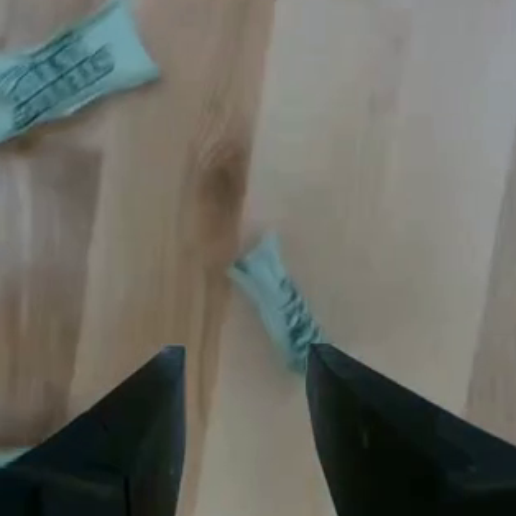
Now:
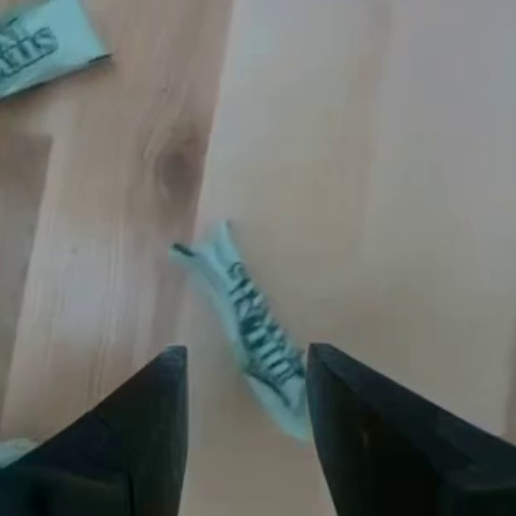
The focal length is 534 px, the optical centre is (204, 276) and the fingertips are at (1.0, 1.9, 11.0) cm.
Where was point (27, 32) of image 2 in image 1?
[85, 53]
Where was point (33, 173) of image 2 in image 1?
[87, 187]
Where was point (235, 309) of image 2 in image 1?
[286, 320]
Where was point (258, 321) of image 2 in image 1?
[306, 328]
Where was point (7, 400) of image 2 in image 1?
[72, 398]
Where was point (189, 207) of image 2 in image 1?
[234, 220]
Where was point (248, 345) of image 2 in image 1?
[294, 348]
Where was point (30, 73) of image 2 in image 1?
[88, 94]
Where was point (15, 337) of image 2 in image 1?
[78, 340]
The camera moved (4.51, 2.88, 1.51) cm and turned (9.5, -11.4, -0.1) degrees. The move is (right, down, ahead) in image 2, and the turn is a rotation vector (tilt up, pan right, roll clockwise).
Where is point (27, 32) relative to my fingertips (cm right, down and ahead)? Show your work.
Match in image 1: (85, 53)
Lens distortion: small
Corrected for the turn = (85, 53) rotated by (-9.5, 11.4, 0.1) degrees = (197, 155)
Shift in x = 197 - 27 = 170 px
Pixels from centre = 197 - 204 = -7 px
Depth = (focal length * move right - pixels from centre * move ahead) / shift = (534 * 4.51 - (-7) * 1.51) / 170 = (2408.34 - (-10.57)) / 170 = 2418.91 / 170 = 14.2 cm
Right of the camera = (x - centre x) * depth / focal length = (27 - 204) * 14.2 / 534 = -4.7 cm
Down from the camera = (y - centre y) * depth / focal length = (32 - 276) * 14.2 / 534 = -6.5 cm
From the fingertips = (right, down, depth) - fingertips = (-4.7, -6.5, 14.2) - (1.0, 1.9, 11.0) = (-5.7, -8.4, 3.2) cm
Would closing now pinch that exact spot? no
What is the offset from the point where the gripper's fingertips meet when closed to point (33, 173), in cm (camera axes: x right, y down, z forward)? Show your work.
Match in image 1: (87, 187)
Lens distortion: small
Corrected for the turn = (87, 187) rotated by (-9.5, 11.4, 0.1) degrees = (196, 278)
Shift in x = 196 - 33 = 163 px
Pixels from centre = 196 - 204 = -8 px
Depth = (focal length * move right - pixels from centre * move ahead) / shift = (534 * 4.51 - (-8) * 1.51) / 163 = (2408.34 - (-12.08)) / 163 = 2420.42 / 163 = 14.8 cm
Right of the camera = (x - centre x) * depth / focal length = (33 - 204) * 14.8 / 534 = -4.7 cm
Down from the camera = (y - centre y) * depth / focal length = (173 - 276) * 14.8 / 534 = -2.9 cm
From the fingertips = (right, down, depth) - fingertips = (-4.7, -2.9, 14.8) - (1.0, 1.9, 11.0) = (-5.7, -4.8, 3.8) cm
Would closing now pinch that exact spot? no
